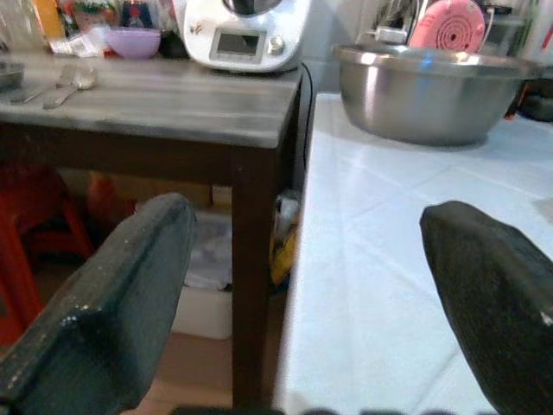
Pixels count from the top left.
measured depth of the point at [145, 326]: 6.8 cm
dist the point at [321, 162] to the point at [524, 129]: 42.6 cm
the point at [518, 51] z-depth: 69.0 cm
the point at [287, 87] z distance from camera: 72.1 cm
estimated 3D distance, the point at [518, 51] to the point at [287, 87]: 45.7 cm
